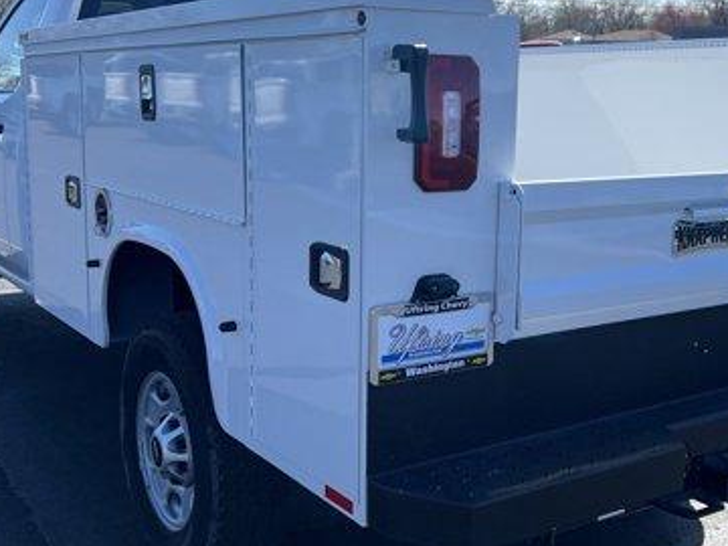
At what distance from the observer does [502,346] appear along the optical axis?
9.04ft

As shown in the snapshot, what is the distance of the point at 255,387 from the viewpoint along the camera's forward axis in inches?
119

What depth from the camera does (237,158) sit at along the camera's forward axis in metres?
3.01

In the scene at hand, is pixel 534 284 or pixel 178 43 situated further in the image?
pixel 178 43

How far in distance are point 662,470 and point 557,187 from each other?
2.73 ft

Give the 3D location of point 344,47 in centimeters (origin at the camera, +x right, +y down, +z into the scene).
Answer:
(-5, -54, 247)

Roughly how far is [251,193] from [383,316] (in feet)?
2.13

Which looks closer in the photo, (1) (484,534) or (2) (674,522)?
(1) (484,534)

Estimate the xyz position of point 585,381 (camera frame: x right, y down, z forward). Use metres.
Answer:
(0.63, 0.31, 2.96)

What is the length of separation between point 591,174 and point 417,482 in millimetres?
2765

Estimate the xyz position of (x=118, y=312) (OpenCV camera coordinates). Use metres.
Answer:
(-0.96, 0.15, 4.17)

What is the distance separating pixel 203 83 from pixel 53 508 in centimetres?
213

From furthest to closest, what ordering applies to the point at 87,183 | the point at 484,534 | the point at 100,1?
the point at 100,1, the point at 87,183, the point at 484,534

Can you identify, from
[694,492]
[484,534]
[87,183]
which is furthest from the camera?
[87,183]

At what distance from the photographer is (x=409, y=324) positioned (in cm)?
256

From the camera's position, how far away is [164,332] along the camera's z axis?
3.60m

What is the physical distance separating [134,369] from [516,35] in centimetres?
201

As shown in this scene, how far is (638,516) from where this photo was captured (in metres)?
4.37

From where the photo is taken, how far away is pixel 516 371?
9.17 ft

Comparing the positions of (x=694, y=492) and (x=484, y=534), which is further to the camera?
(x=694, y=492)

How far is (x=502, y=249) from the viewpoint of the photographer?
2.69m

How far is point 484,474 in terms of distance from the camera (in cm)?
265

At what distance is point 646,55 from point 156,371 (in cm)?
261
